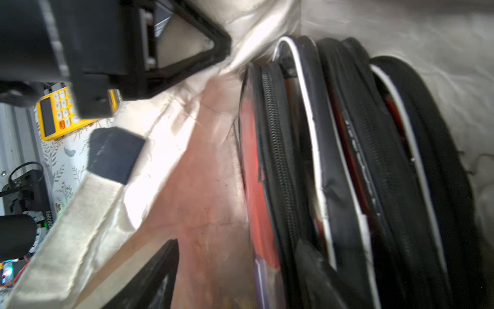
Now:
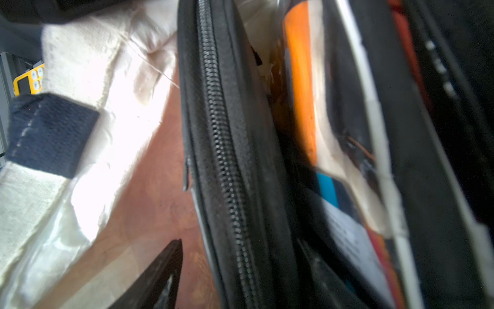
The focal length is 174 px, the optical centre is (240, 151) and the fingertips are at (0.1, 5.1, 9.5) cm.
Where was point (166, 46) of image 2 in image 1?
[194, 99]
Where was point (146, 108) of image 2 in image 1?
[176, 138]
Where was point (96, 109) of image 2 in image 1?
[143, 138]
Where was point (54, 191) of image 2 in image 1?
[114, 193]
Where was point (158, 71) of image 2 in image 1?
[187, 114]
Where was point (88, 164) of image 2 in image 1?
[135, 175]
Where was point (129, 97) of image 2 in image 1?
[166, 131]
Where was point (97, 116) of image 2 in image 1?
[144, 142]
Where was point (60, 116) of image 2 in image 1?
[122, 142]
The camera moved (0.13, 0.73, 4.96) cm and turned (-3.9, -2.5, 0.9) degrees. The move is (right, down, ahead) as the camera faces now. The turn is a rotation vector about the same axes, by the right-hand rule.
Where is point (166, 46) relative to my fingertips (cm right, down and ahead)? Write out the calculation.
Match in image 1: (194, 99)
Lens distortion: small
Without the rotation = (194, 99) rotated by (3.9, 2.5, -0.9) degrees = (200, 87)
Shift in y = 87 - 46 = 41 px
Pixels from centre = 87 - 151 = -64 px
Depth = (focal length * move down - pixels from centre * move ahead) / shift = (174 * 0.73 - (-64) * 4.96) / 41 = (127.02 - (-317.44)) / 41 = 444.46 / 41 = 10.8 cm
Right of the camera ~ -4.6 cm
Down from the camera ~ -6.1 cm
From the fingertips = (right, down, depth) - fingertips = (-4.6, -6.1, 10.8) - (0.1, 5.1, 9.5) = (-4.7, -11.2, 1.3) cm
Between the fingers? no
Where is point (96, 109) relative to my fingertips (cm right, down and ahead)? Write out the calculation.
Match in image 1: (143, 138)
Lens distortion: small
Without the rotation = (143, 138) rotated by (3.9, 2.5, -0.9) degrees = (152, 128)
Shift in x = 152 - 96 = 56 px
Pixels from centre = 152 - 240 = -88 px
Depth = (focal length * move right - pixels from centre * move ahead) / shift = (174 * 0.13 - (-88) * 4.96) / 56 = (22.62 - (-436.48)) / 56 = 459.1 / 56 = 8.2 cm
Right of the camera ~ -6.8 cm
Down from the camera ~ -1.8 cm
From the fingertips = (right, down, depth) - fingertips = (-6.8, -1.8, 8.2) - (0.1, 5.1, 9.5) = (-6.9, -6.9, -1.3) cm
Between the fingers? no
